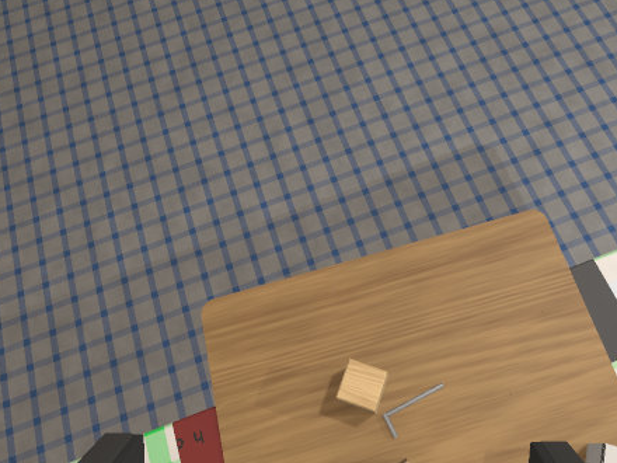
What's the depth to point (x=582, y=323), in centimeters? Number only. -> 43
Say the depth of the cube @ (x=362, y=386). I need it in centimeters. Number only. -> 41
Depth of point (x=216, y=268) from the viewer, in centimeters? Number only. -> 123
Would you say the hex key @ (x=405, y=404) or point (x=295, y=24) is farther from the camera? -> point (x=295, y=24)
